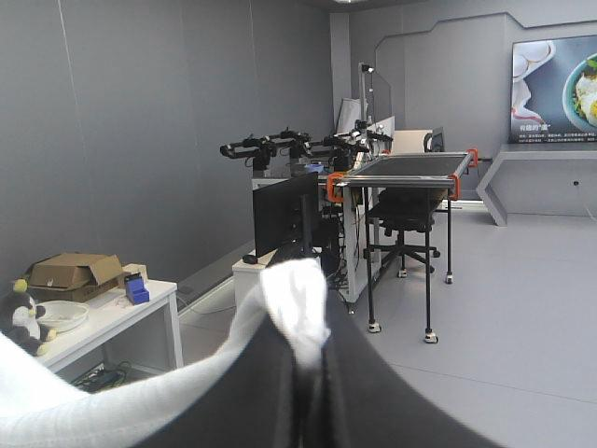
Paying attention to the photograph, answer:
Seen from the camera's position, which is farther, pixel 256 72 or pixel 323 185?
pixel 256 72

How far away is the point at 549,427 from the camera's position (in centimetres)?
193.0

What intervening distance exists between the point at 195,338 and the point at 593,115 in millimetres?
4155

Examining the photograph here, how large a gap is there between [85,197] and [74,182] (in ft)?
0.339

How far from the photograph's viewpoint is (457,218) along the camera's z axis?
4.896m

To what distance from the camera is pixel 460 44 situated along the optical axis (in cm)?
473.2

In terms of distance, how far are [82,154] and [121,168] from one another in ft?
0.871

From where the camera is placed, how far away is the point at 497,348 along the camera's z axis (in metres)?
2.513

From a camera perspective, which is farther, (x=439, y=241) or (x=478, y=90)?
(x=478, y=90)

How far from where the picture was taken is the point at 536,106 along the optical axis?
460.0cm

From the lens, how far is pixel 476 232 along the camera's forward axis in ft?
14.438

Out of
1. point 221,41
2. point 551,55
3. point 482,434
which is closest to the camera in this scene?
point 482,434

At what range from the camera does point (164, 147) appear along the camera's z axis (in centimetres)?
295.8

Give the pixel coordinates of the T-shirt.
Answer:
(56, 402)

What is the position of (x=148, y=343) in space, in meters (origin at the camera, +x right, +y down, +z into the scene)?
(-0.768, 0.731, 2.395)

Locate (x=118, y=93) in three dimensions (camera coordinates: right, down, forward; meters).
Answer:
(-1.007, -0.613, 2.614)

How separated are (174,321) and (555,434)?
1.751 metres

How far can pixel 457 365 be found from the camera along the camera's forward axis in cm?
239.4
